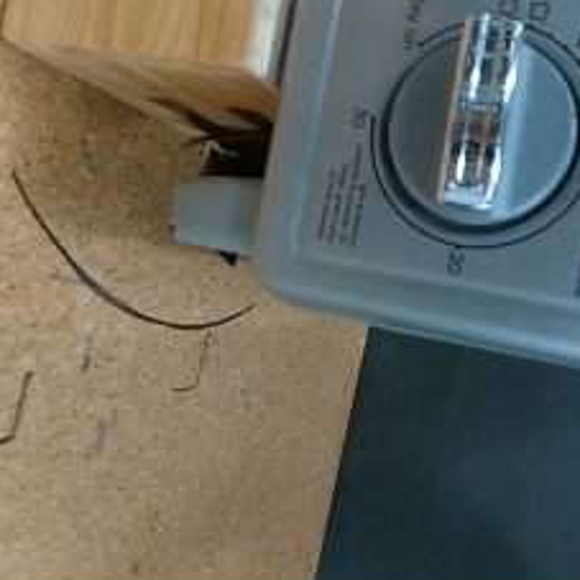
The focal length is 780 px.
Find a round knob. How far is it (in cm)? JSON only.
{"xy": [481, 126], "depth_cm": 13.2}
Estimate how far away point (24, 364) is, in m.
0.21
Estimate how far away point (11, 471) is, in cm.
21.8
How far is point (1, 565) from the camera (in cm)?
22.2
